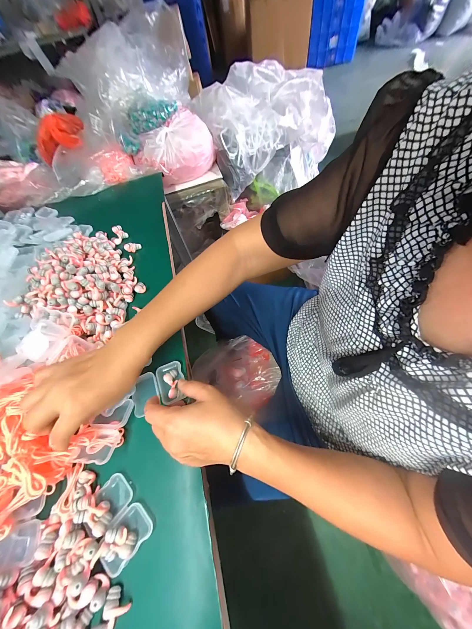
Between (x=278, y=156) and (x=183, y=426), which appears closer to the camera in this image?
(x=183, y=426)

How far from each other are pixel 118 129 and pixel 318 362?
84.0 centimetres

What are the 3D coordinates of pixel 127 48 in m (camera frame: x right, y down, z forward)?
(-0.399, -0.986, 0.805)

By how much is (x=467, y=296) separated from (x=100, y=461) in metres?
0.375

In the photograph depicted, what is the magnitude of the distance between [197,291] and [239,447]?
0.182 metres

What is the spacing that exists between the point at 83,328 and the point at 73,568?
0.917 ft

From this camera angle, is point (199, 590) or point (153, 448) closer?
point (199, 590)

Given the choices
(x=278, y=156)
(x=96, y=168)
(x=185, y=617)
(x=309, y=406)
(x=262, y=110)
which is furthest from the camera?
(x=278, y=156)

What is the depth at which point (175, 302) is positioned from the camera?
27.4 centimetres

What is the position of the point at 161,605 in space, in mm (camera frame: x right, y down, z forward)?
(-73, 283, 211)

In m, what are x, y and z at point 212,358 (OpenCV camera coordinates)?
(-0.075, 0.137, 0.685)

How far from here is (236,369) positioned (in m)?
0.559

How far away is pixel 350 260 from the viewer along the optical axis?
0.254 meters

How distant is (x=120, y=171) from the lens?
61.4 centimetres

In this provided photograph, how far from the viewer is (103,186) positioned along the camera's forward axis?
593mm

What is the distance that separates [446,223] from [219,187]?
690 mm

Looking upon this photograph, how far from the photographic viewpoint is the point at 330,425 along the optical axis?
12.75 inches

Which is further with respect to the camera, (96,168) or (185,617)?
(96,168)

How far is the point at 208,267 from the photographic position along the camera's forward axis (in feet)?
0.938

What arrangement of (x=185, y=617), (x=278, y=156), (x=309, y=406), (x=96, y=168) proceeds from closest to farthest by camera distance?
(x=185, y=617), (x=309, y=406), (x=96, y=168), (x=278, y=156)

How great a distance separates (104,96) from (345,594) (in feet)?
5.535

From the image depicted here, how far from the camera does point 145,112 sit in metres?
0.616

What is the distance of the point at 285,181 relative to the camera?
803mm
